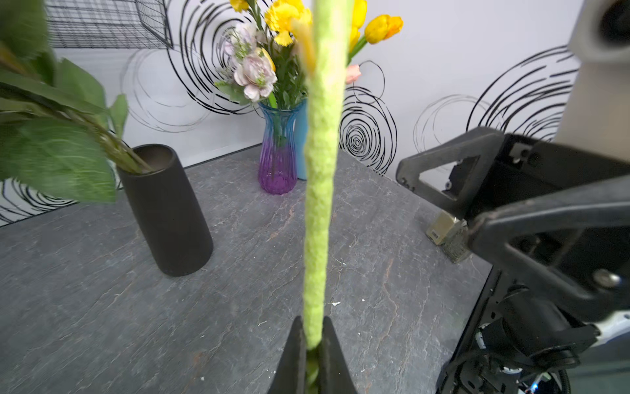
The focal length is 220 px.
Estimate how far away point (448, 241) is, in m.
0.520
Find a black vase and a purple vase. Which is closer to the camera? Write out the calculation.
Black vase: at (162, 200), depth: about 30.3 cm
Purple vase: at (276, 168), depth: about 55.3 cm
Depths: 30.3 < 55.3
Answer: black vase
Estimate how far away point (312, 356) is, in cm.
7.5
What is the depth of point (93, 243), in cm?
42.6
